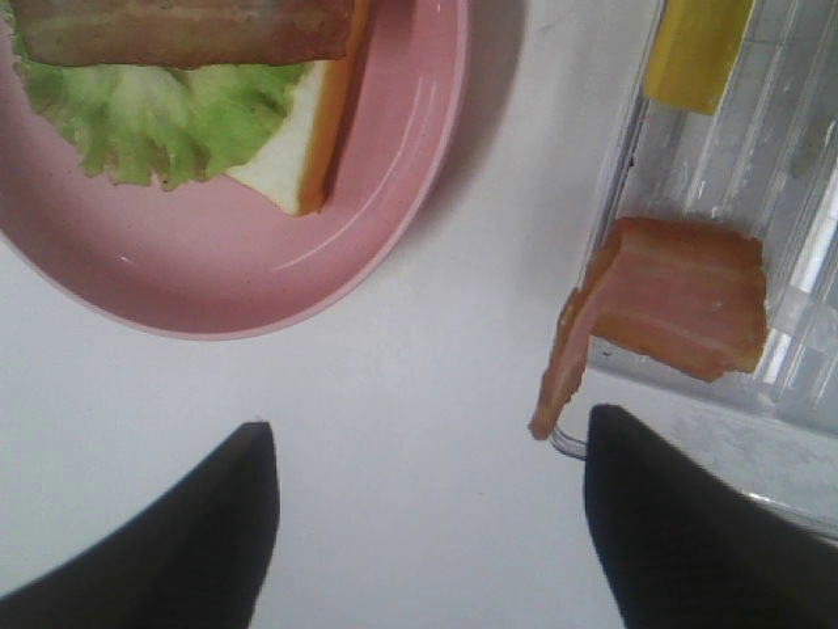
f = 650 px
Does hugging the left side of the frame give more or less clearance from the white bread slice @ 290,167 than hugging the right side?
less

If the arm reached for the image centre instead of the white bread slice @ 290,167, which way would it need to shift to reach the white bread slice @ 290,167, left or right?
left

